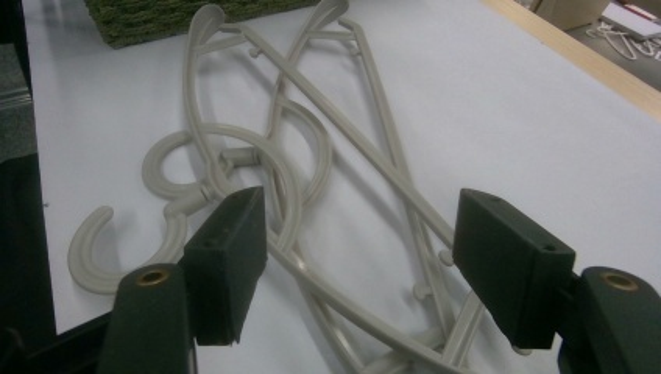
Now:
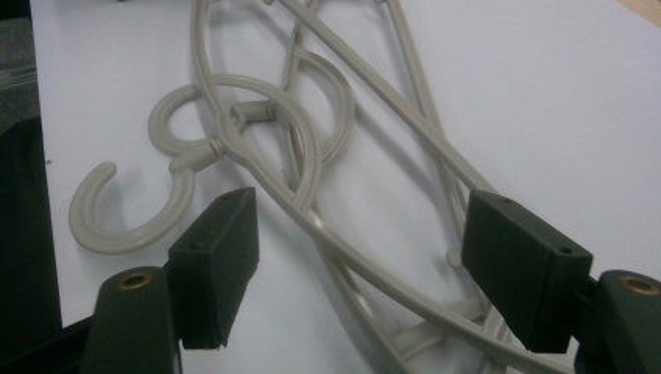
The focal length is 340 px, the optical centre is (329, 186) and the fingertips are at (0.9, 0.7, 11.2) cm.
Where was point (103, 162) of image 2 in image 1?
[101, 207]
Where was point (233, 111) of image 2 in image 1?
[221, 157]
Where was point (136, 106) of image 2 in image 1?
[130, 151]
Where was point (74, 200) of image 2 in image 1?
[72, 243]
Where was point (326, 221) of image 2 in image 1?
[307, 262]
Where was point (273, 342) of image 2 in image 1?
out of view
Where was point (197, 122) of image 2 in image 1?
[188, 166]
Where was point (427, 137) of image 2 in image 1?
[397, 185]
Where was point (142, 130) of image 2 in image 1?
[136, 175]
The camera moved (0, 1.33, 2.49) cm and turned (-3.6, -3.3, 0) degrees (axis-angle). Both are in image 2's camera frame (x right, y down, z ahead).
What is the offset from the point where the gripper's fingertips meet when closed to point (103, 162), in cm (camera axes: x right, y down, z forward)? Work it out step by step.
Match in image 1: (101, 207)
Lens distortion: small
Without the rotation = (101, 207) rotated by (3.6, 3.3, 0) degrees = (129, 185)
Parallax in x = 129 - 103 = 26 px
Pixels from centre = 129 - 329 = -200 px
Depth = (focal length * move right - pixels from centre * move ahead) / parallax = (340 * 0 - (-200) * 2.49) / 26 = (0 - (-498)) / 26 = 498 / 26 = 19.2 cm
Right of the camera = (x - centre x) * depth / focal length = (103 - 329) * 19.2 / 340 = -12.8 cm
Down from the camera = (y - centre y) * depth / focal length = (162 - 186) * 19.2 / 340 = -1.4 cm
From the fingertips = (right, down, depth) - fingertips = (-12.8, -1.4, 19.2) - (0.9, 0.7, 11.2) = (-13.7, -2.1, 8.0) cm
Would closing now pinch that exact spot? no
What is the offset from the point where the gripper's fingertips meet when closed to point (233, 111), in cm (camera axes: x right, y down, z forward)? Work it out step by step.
Match in image 1: (221, 157)
Lens distortion: small
Without the rotation = (221, 157) rotated by (3.6, 3.3, 0) degrees = (241, 136)
Parallax in y = 136 - 111 = 25 px
Pixels from centre = 136 - 186 = -50 px
Depth = (focal length * move down - pixels from centre * move ahead) / parallax = (340 * 1.33 - (-50) * 2.49) / 25 = (452.2 - (-124.5)) / 25 = 576.7 / 25 = 23.1 cm
Right of the camera = (x - centre x) * depth / focal length = (233 - 329) * 23.1 / 340 = -6.5 cm
Down from the camera = (y - centre y) * depth / focal length = (111 - 186) * 23.1 / 340 = -5.1 cm
From the fingertips = (right, down, depth) - fingertips = (-6.5, -5.1, 23.1) - (0.9, 0.7, 11.2) = (-7.4, -5.8, 11.9) cm
Would closing now pinch that exact spot? no
